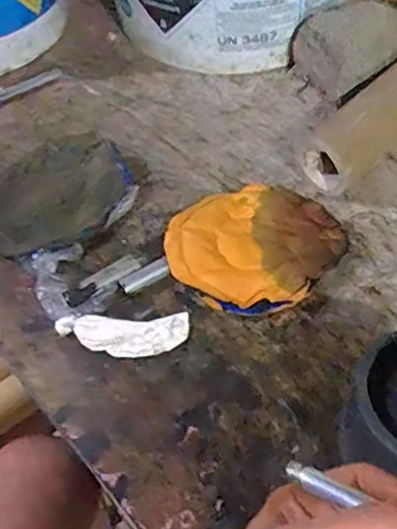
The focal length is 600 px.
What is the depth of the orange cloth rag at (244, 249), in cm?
59.9
